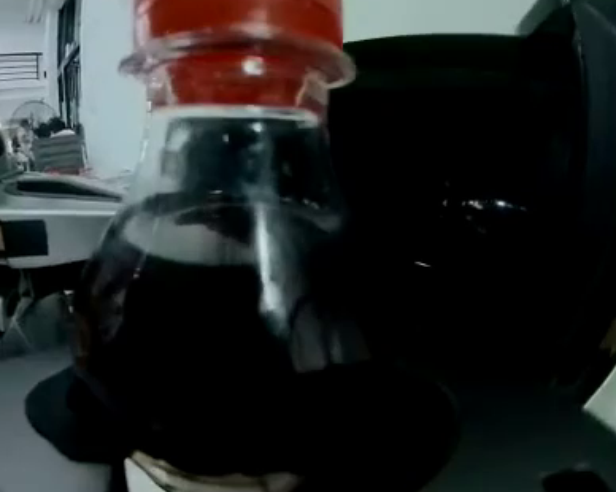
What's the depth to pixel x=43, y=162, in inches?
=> 44.3
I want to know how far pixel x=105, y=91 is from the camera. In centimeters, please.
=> 142.3
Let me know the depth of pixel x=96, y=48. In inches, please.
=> 50.5
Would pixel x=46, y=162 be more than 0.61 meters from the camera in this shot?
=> Yes.
